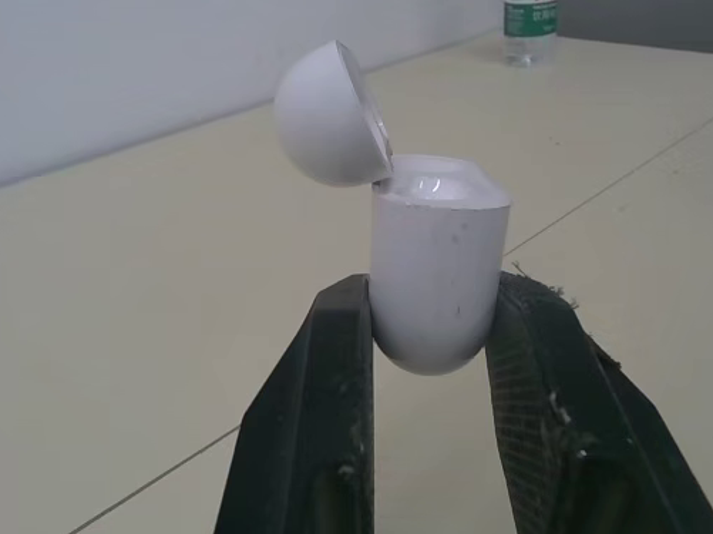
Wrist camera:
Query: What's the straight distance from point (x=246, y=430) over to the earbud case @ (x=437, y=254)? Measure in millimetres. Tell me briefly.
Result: approx 34 mm
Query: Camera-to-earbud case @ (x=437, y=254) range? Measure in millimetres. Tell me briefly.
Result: Depth: 78 mm.
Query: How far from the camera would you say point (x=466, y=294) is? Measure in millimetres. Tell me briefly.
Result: About 80 mm.
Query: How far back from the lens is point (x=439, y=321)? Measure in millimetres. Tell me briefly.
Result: Approximately 81 mm.
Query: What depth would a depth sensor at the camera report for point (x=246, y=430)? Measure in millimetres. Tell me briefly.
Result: Its depth is about 66 mm.
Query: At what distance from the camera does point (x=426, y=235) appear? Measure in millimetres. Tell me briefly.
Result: 77 mm from the camera.
